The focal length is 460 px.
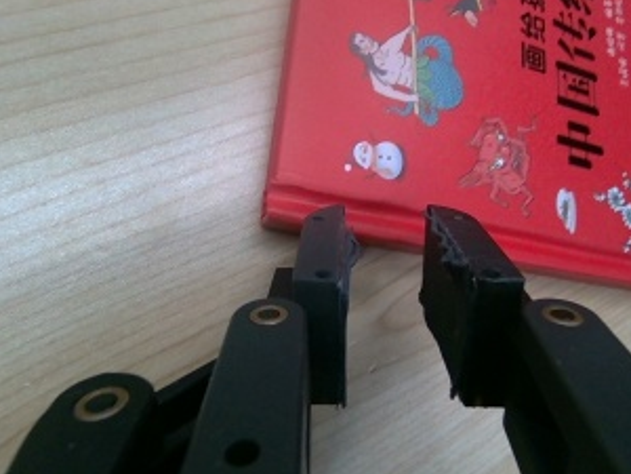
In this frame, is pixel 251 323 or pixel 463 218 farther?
pixel 463 218

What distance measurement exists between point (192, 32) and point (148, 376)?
0.082 m

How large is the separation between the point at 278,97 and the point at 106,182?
4.5cm

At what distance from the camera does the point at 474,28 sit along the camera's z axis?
12.7cm

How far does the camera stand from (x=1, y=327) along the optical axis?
0.090 m

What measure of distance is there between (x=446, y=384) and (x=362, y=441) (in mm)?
26

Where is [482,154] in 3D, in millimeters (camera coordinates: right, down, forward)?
(41, -20, 109)

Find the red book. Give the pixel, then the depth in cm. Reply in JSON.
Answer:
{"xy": [545, 121], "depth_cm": 12.8}

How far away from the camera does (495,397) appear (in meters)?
0.076

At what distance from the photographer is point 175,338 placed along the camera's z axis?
0.321ft

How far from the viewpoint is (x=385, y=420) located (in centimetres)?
10.7

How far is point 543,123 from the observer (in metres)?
0.128

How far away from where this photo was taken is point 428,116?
0.340 feet

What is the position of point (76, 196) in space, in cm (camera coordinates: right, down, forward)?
(-5.0, -0.8, 9.9)

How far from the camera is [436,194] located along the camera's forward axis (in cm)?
10.1

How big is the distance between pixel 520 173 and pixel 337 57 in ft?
0.195

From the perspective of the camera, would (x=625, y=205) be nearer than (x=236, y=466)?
No

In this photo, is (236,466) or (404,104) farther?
(404,104)
